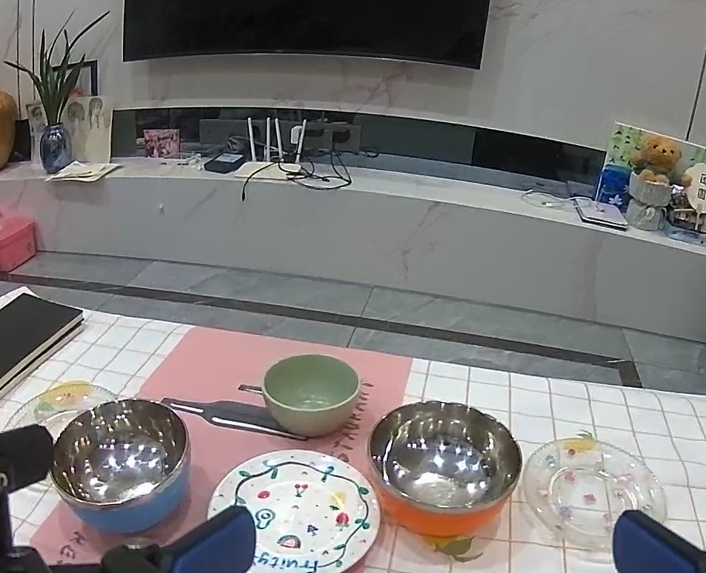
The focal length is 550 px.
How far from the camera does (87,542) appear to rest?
0.401m

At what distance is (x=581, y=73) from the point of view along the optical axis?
4.957 feet

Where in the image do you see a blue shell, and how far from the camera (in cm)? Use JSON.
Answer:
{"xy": [123, 468], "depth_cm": 43.1}

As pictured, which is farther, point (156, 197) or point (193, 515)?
point (156, 197)

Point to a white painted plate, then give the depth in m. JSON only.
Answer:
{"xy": [295, 516], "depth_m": 0.437}

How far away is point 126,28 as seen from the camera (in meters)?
1.661

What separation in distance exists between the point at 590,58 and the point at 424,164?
63.9cm

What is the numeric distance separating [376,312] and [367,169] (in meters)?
0.493

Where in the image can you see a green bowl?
(312, 395)

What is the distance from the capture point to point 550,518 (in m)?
0.426

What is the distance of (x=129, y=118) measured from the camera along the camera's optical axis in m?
1.933

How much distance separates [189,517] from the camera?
0.434 m

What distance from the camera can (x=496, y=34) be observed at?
152.5 cm

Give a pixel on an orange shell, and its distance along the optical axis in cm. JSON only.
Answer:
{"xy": [443, 469], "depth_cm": 43.9}

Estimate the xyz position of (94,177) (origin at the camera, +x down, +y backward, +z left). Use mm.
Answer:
(-405, -1762, 902)

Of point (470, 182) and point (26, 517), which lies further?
point (470, 182)

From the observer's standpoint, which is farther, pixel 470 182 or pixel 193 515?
pixel 470 182

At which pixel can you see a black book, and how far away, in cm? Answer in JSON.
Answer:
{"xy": [4, 353], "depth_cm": 60.9}

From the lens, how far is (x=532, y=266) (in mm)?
1564

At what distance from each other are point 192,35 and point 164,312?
89.6cm

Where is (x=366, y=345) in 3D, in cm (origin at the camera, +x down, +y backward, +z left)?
(15.1, -142.3, -3.4)

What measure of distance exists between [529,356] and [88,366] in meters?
1.114
